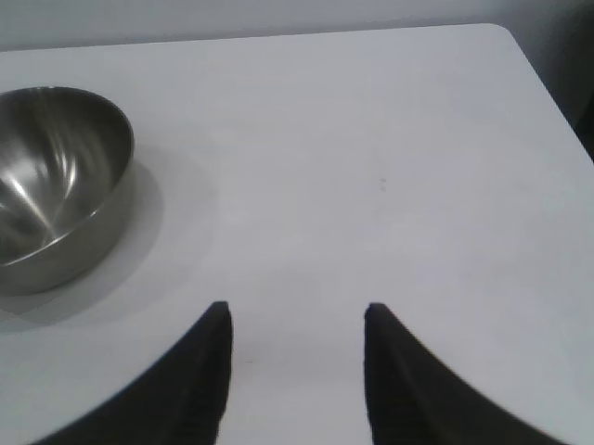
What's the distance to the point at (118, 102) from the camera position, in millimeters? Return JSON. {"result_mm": 575}
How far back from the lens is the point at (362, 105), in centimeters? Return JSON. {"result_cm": 53.4}
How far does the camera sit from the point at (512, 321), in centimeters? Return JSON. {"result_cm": 35.0}
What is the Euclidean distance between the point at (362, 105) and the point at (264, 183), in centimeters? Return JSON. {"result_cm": 15.6}
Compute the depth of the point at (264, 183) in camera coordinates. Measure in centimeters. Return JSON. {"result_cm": 46.5}
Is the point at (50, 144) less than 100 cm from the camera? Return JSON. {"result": true}
